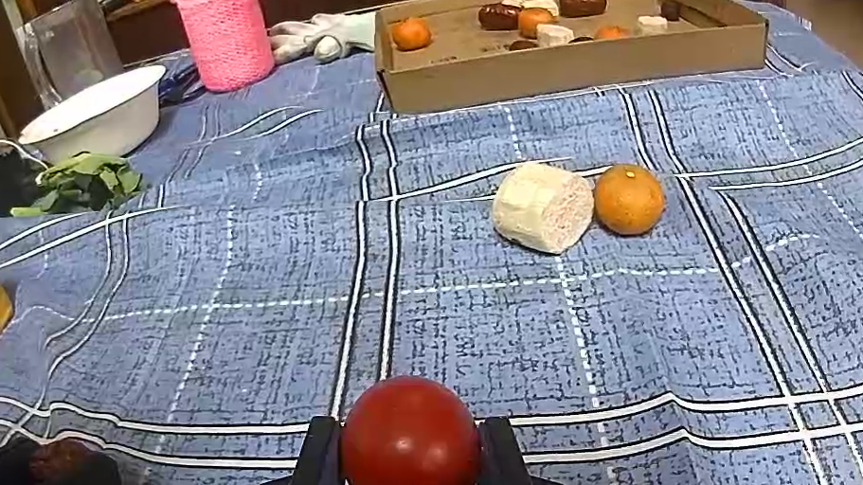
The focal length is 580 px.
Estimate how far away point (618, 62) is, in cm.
36.2
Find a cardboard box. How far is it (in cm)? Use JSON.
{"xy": [579, 69], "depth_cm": 36.4}
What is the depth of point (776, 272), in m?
0.19
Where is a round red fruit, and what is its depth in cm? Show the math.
Pixel: (410, 448)
Endpoints: (341, 449), (480, 449)
Span in the image = 480 - 341 = 139 px
Actual span ≈ 2.6 cm
Distance from the camera = focal length × actual span / span in the image = 580 × 2.6 / 139 = 10.8 cm
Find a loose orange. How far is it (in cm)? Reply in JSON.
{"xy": [628, 199], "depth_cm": 22.8}
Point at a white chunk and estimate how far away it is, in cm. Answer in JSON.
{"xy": [543, 206], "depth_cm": 22.9}
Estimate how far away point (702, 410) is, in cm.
16.5
